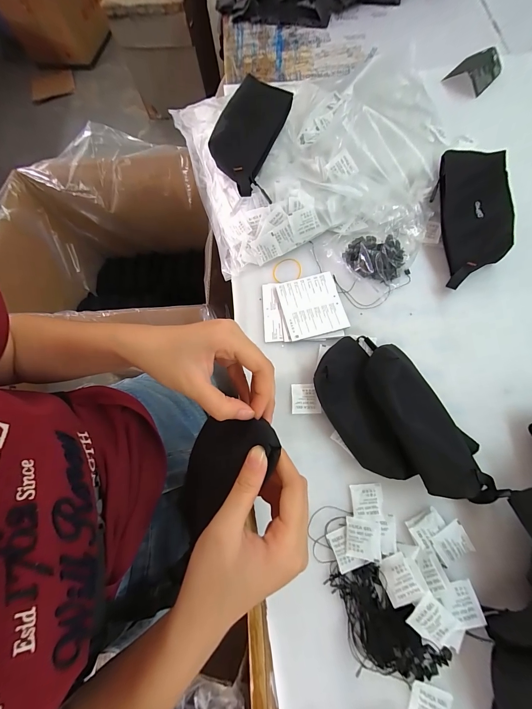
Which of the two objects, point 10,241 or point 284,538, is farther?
point 10,241

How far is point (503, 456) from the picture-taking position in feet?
1.167

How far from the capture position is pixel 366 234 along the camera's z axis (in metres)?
0.463

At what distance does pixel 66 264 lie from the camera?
1.003 m

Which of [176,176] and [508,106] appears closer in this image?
[508,106]

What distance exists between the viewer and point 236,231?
0.454 m

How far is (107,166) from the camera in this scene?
78.2cm

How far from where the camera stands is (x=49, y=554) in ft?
0.619

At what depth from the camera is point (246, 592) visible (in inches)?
6.99

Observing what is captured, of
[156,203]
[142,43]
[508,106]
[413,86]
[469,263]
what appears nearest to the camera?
[469,263]

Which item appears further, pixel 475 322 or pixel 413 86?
pixel 413 86

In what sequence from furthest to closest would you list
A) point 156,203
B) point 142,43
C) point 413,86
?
point 142,43
point 156,203
point 413,86

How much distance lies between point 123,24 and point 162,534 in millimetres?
2118

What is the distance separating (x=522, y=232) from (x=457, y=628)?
573 mm

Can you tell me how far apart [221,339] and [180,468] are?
7.67 inches

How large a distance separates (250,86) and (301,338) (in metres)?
0.413

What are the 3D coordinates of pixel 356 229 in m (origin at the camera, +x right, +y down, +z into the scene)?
(0.151, -0.209, 0.467)

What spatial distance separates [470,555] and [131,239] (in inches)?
47.68

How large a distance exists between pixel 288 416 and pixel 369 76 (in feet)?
1.930

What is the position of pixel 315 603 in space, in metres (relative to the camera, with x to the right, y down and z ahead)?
(0.058, 0.290, 0.325)

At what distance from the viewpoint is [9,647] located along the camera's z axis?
0.529 ft

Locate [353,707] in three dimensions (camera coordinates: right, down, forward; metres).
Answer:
(0.094, 0.379, 0.299)

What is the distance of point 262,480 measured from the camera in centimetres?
20.0
